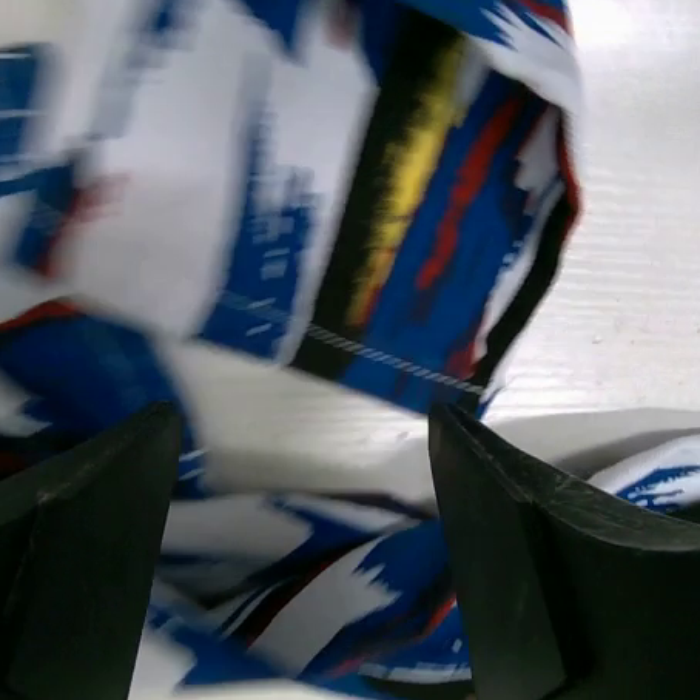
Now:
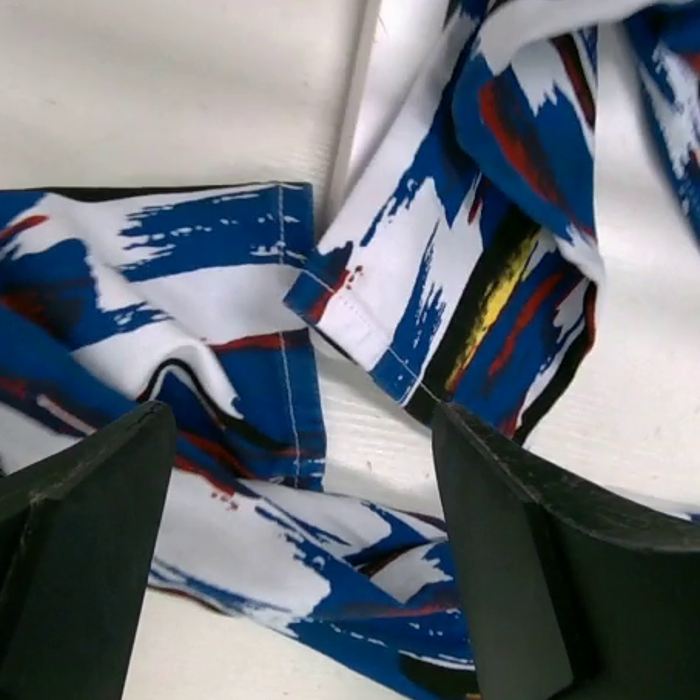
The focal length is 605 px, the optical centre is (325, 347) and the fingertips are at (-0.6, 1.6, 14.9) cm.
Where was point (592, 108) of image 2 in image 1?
out of view
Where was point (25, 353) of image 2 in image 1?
out of view
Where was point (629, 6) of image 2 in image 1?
out of view
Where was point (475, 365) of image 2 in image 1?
[396, 279]
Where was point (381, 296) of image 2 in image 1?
[181, 215]
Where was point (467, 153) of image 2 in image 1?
out of view
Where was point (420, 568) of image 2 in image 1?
[348, 588]
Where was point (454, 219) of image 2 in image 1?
[299, 47]
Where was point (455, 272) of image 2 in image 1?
[327, 138]
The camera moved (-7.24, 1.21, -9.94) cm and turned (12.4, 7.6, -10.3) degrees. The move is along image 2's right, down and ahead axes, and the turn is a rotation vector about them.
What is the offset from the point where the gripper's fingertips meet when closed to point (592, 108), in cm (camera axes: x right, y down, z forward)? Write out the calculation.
Same point in image 1: out of view, so can't triangulate
Depth ~ 26.8 cm
Right of the camera ~ 12.0 cm
Down from the camera ~ -10.7 cm
Offset = (right, down, depth) - fingertips = (12.0, -10.7, 26.8) - (-0.6, 1.6, 14.9) = (12.6, -12.3, 11.9) cm
Is that point where the fingertips would close? no
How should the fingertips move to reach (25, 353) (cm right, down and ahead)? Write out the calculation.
Same point in image 1: out of view, so can't triangulate
Depth ~ 23.3 cm
Right of the camera = (x - centre x) * depth / focal length = (25 - 325) * 23.3 / 605 = -11.6 cm
Down from the camera = (y - centre y) * depth / focal length = (353 - 347) * 23.3 / 605 = 0.2 cm
Offset = (right, down, depth) - fingertips = (-11.6, 0.2, 23.3) - (-0.6, 1.6, 14.9) = (-11.0, -1.4, 8.4) cm
Is that point where the fingertips would close? no
